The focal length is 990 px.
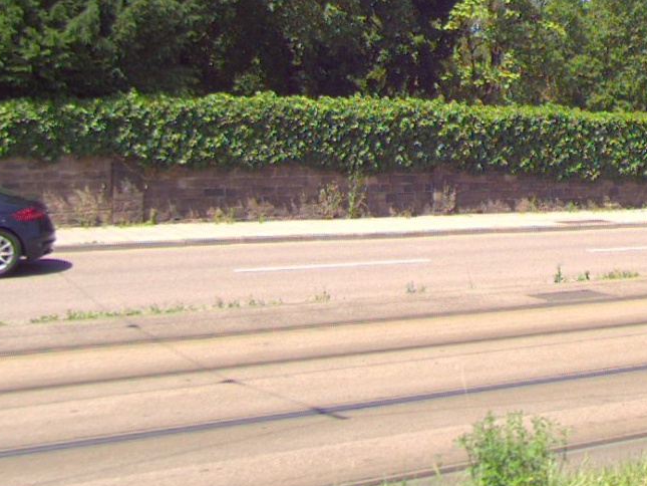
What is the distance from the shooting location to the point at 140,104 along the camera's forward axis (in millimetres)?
19340

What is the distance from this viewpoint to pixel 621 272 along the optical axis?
12175mm

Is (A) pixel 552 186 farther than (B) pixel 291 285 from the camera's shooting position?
Yes

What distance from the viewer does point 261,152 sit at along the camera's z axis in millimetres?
20417

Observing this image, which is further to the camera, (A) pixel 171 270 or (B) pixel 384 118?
(B) pixel 384 118

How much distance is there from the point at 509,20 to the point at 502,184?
18377 millimetres

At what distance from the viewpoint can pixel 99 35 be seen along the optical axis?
18.7m

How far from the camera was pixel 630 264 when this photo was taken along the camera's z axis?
511 inches

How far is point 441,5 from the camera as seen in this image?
4032cm

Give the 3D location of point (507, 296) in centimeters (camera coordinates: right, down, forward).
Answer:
(200, 57, 1067)

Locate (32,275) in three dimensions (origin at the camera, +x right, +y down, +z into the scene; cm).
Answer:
(-348, 34, 1284)

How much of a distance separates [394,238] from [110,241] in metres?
4.92

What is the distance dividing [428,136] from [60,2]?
7930 mm

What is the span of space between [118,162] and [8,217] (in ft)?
20.4

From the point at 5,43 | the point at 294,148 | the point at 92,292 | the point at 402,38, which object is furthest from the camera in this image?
the point at 402,38

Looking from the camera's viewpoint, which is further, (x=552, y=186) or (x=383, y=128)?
(x=552, y=186)

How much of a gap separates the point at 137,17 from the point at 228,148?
2964 mm

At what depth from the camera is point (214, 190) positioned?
20316 millimetres

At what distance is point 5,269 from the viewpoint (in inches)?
522

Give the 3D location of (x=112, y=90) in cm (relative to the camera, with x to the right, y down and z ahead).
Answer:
(-391, -279, 1925)

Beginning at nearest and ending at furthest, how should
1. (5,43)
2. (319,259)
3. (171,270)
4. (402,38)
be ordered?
(171,270), (319,259), (5,43), (402,38)

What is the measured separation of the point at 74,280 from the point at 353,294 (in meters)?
3.54

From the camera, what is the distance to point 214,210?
20.3 m
